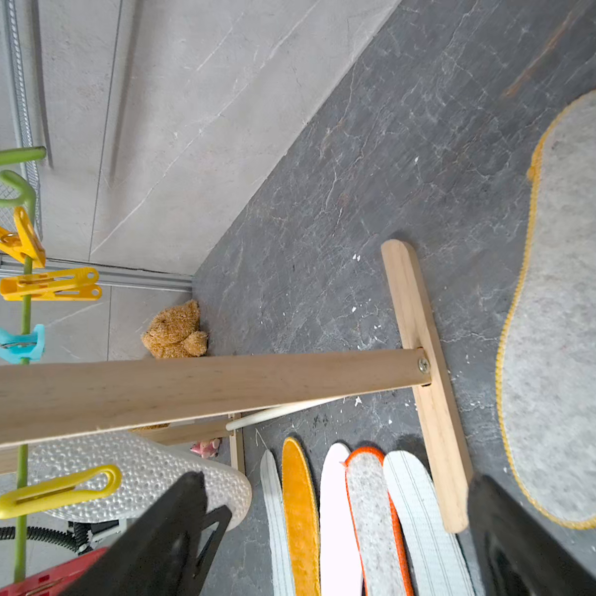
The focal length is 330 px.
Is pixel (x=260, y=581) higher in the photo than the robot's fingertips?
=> no
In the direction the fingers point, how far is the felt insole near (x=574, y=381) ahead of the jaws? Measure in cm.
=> approx. 9.0 cm
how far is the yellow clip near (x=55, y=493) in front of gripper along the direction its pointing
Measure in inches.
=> approx. 2.1 in
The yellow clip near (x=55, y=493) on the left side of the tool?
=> yes
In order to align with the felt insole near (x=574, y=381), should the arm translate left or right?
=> right
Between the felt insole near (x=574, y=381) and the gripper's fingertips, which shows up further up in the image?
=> the felt insole near (x=574, y=381)
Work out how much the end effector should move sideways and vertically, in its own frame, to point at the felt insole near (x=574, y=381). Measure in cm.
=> right: 13.3 cm, then down: 3.7 cm
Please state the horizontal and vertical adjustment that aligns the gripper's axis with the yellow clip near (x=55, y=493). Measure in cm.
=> left: 15.6 cm, then down: 8.1 cm
